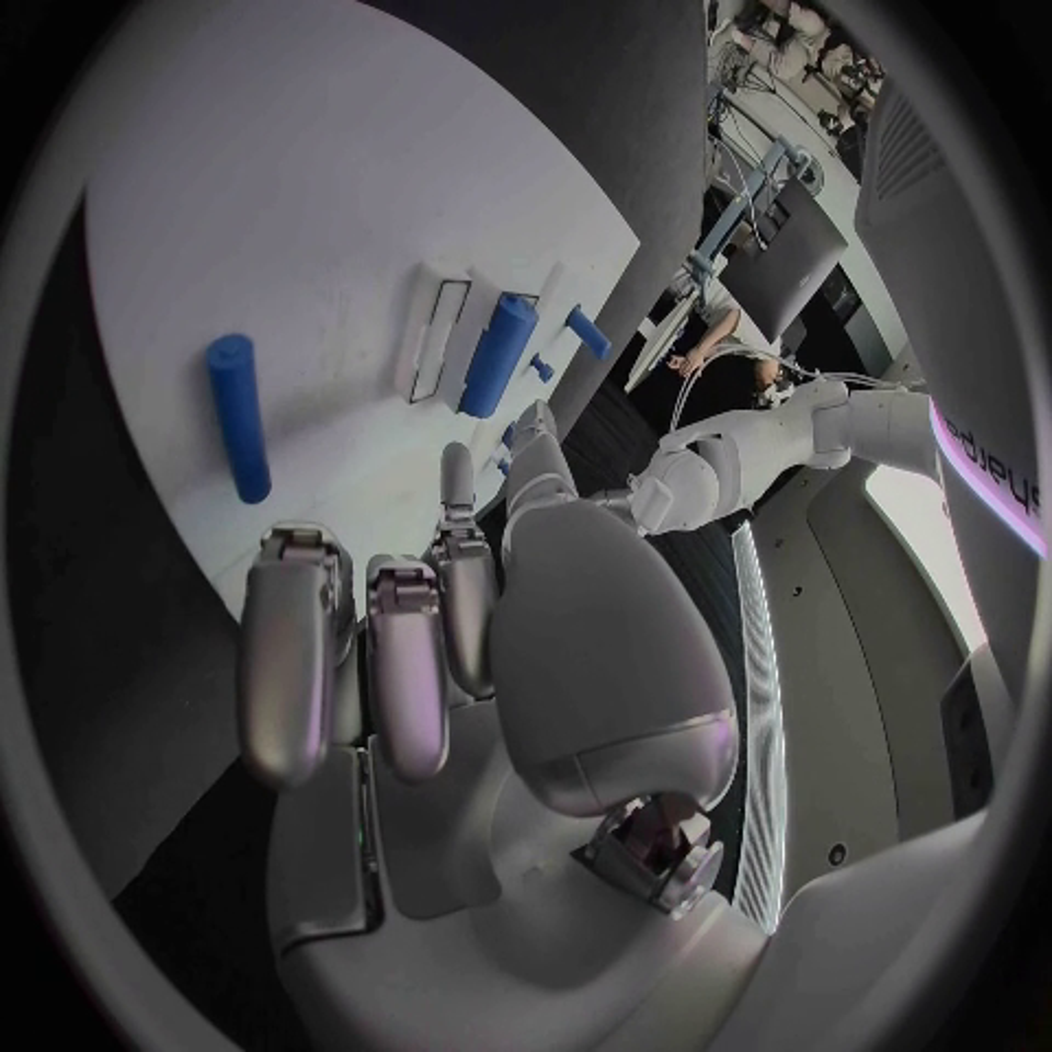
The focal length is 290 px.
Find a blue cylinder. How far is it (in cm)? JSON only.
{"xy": [513, 323], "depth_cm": 13.1}
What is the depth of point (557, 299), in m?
0.192
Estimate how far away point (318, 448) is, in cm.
11.5
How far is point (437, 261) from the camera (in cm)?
10.1
